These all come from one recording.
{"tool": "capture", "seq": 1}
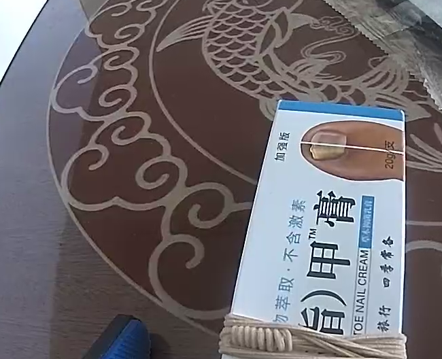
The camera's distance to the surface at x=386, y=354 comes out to 8 centimeters.
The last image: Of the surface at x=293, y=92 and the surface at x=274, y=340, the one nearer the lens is the surface at x=274, y=340.
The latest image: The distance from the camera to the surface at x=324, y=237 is 10 centimeters.
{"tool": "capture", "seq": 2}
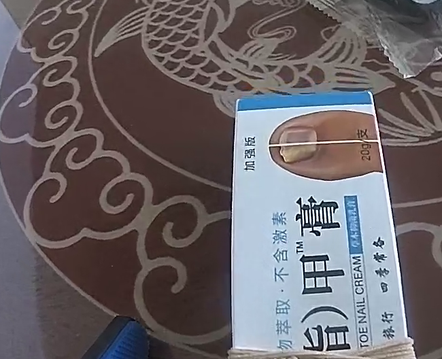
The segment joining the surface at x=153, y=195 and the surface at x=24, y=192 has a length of 6 centimeters.
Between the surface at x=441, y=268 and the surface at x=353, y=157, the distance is 5 centimeters.
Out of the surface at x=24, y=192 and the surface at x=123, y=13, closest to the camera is the surface at x=24, y=192.
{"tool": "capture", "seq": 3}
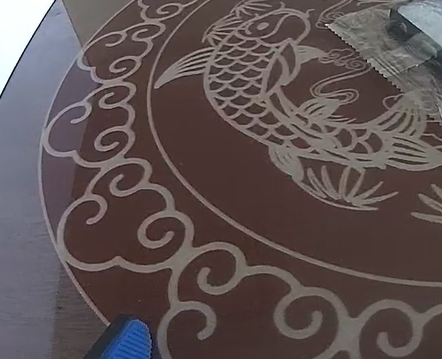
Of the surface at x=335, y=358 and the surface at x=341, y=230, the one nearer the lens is the surface at x=335, y=358.
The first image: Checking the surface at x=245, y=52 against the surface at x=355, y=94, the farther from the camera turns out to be the surface at x=245, y=52.
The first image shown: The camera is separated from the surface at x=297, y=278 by 9 centimeters.
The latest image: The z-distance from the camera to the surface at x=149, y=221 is 15 centimeters.
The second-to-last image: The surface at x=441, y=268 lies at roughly 11 centimeters from the camera.
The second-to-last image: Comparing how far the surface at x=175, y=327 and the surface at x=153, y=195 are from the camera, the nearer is the surface at x=175, y=327.
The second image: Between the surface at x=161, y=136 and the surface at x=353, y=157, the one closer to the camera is the surface at x=353, y=157.
